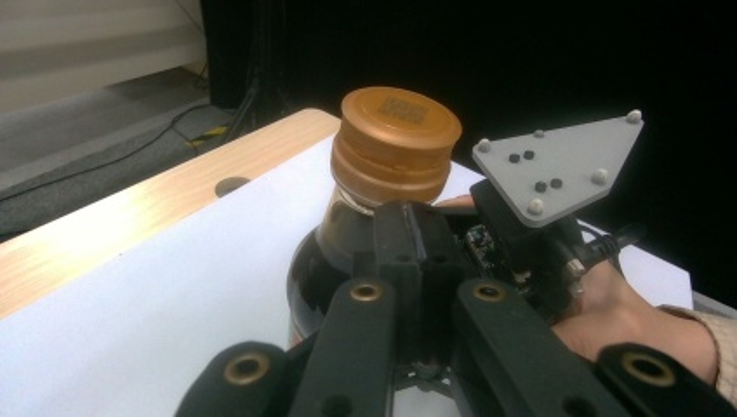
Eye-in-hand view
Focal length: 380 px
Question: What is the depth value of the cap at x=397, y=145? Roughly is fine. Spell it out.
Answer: twelve centimetres

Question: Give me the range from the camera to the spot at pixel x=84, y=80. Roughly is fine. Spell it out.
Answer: one hundred thirty-two centimetres

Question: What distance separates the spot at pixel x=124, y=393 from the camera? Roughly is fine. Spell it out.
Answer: twenty-six centimetres

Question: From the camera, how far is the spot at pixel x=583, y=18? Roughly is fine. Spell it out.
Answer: sixty-eight centimetres

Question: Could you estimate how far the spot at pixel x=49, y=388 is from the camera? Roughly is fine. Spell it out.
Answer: twenty-five centimetres

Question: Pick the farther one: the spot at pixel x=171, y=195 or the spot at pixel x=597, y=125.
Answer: the spot at pixel x=171, y=195

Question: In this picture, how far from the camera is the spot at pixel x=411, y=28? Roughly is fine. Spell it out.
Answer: ninety centimetres

